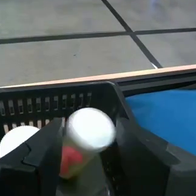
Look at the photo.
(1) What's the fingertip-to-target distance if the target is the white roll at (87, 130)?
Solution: 0.015 meters
